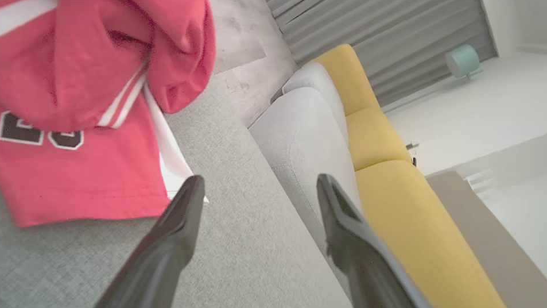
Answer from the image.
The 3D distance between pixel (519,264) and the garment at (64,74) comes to 149.2 cm.
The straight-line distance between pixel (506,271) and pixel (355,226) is 139.3 cm.
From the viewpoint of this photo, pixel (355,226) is 7.9 cm away.
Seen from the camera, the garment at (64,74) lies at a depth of 11.5 cm.
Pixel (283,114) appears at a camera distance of 103.3 cm.
